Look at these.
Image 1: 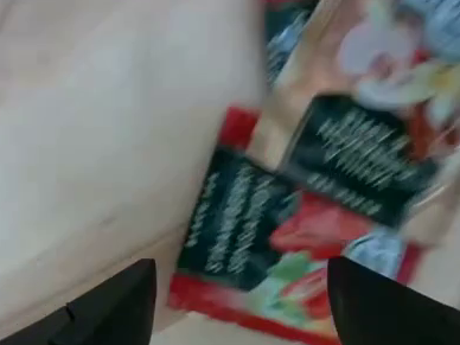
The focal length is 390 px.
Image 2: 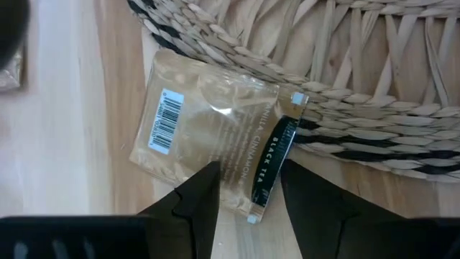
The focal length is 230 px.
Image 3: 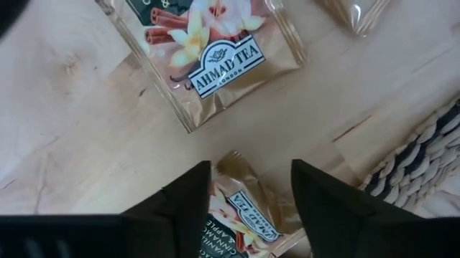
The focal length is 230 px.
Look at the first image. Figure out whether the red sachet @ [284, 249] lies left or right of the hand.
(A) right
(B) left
(A) right
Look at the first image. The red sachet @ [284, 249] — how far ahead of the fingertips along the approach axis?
0.6in
